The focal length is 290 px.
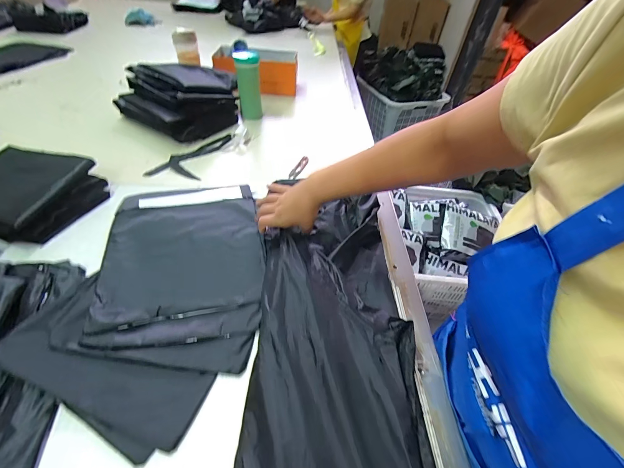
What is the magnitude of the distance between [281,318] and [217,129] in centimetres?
69.1

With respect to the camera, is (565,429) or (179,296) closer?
(565,429)

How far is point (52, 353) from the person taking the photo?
396 mm

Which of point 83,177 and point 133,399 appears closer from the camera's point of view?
point 133,399

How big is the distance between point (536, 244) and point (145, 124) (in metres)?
0.961

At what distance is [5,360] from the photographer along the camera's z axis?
37.7cm

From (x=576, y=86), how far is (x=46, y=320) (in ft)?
2.121

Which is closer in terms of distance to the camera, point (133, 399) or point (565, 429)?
point (565, 429)

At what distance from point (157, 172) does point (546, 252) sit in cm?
77.1

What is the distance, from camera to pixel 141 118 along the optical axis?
2.726 ft

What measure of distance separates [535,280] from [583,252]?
0.033m

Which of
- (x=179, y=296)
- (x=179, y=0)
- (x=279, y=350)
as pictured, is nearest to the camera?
(x=279, y=350)

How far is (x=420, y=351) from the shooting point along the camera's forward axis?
1.470 feet

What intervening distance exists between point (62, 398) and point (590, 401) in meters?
0.530

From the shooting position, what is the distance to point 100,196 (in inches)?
24.72

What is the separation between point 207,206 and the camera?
2.019 ft

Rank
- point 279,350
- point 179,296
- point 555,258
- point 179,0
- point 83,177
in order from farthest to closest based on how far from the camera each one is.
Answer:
point 179,0 → point 83,177 → point 179,296 → point 279,350 → point 555,258

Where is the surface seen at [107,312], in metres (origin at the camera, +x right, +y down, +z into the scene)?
(-0.314, 0.120, 0.441)

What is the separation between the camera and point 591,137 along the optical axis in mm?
180

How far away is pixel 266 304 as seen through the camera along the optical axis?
0.414 m

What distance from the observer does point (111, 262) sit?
1.639ft

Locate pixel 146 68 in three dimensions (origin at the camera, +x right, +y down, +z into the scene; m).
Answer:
(-0.493, -0.494, 0.858)

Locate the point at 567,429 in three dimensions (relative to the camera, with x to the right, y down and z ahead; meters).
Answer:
(0.136, 0.104, 0.153)
